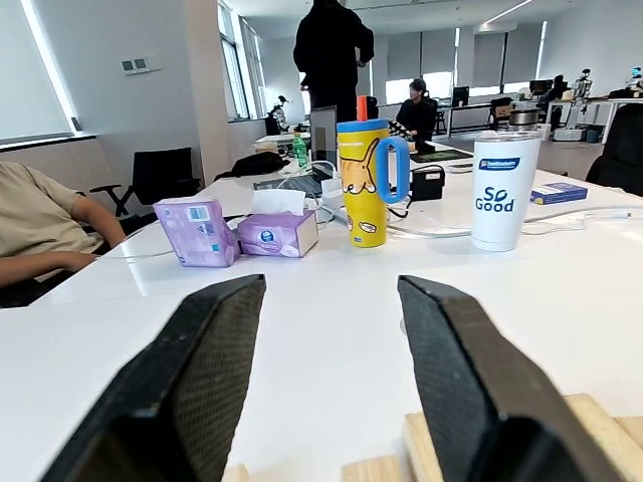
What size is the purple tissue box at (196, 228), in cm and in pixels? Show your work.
Physical size: about 12.2 cm
Opposite edges: (183, 198), (213, 266)
Size in the image = sqrt((213 - 183)^2 + (266 - 198)^2) = 74 px
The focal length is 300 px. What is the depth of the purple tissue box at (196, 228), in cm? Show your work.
Depth = focal length * physical size / size in the image = 300 * 12.2 / 74 = 49.5 cm
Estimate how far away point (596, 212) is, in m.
0.583
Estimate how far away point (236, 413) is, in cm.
7.7
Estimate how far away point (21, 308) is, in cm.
46.2
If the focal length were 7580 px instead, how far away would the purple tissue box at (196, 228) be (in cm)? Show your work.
Depth = focal length * physical size / size in the image = 7580 * 12.2 / 74 = 1249.7 cm
